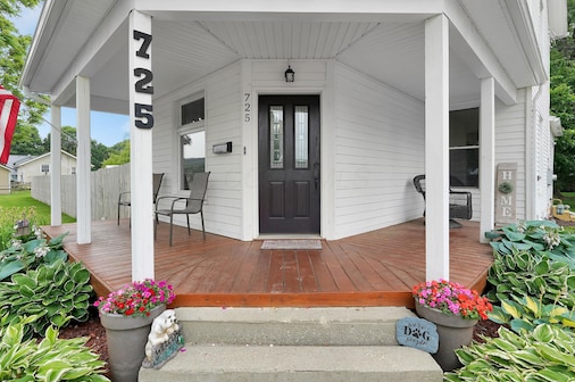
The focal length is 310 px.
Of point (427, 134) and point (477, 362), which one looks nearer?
point (477, 362)

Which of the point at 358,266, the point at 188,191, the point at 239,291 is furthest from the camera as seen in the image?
the point at 188,191

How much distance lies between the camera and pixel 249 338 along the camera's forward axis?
6.94ft

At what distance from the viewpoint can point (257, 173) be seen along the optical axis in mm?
4070

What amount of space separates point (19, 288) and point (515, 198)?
19.3 ft

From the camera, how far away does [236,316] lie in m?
2.14

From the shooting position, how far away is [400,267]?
9.32 ft

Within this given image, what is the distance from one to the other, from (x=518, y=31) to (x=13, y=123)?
4.80 metres

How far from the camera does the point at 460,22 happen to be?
2533 millimetres

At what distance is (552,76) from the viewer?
30.0ft

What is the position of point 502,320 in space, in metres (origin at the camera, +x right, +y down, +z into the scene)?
(1.52, 0.91, 2.18)

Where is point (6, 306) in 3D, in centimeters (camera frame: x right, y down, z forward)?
(-223, 91, 258)

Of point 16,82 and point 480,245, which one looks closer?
point 480,245

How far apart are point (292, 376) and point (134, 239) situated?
1.44 m

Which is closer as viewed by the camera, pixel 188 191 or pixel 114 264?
pixel 114 264

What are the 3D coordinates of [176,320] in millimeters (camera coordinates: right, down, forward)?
(-729, 849, 2111)

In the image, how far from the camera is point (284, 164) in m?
4.14

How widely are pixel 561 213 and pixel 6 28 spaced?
16.9 m

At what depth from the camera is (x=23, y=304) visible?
2550mm

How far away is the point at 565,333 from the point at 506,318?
44 cm

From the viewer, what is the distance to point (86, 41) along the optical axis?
3213mm

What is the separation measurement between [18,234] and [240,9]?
395 centimetres

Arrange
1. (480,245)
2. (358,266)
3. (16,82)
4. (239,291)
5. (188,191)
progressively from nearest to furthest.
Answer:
(239,291) → (358,266) → (480,245) → (188,191) → (16,82)
